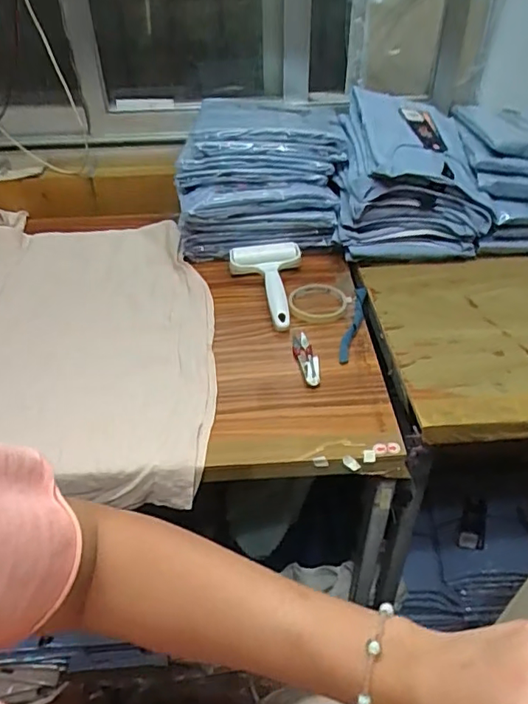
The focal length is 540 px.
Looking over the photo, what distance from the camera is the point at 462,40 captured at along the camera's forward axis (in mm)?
1034

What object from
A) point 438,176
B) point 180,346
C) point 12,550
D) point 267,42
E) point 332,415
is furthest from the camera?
point 267,42

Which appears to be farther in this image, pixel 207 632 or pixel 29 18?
pixel 29 18

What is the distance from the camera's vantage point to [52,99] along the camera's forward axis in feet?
3.467

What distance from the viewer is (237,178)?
3.001ft

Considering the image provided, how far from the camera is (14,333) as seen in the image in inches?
33.05

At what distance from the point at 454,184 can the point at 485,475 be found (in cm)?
67.0

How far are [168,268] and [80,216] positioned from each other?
0.276m

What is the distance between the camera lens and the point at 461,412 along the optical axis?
63.3cm

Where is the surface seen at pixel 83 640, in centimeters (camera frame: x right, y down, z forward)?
(-38.9, 62.2, 117.1)

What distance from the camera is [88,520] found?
34.6 cm

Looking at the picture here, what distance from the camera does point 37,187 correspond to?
1054 millimetres

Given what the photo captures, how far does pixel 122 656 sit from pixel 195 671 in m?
0.165

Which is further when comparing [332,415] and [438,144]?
[438,144]

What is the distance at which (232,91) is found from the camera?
3.552 ft

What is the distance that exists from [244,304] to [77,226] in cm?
43.8

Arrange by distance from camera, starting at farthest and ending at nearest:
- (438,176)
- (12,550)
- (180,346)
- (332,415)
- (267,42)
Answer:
(267,42), (438,176), (180,346), (332,415), (12,550)

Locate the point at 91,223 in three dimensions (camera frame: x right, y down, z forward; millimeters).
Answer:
(-337, -252, 1063)

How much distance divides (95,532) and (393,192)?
27.34 inches

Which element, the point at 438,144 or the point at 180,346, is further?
the point at 438,144

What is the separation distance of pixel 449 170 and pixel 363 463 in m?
0.508

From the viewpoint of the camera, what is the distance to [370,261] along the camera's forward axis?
89.7cm

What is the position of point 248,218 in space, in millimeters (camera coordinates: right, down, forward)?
(-24, -217, 879)
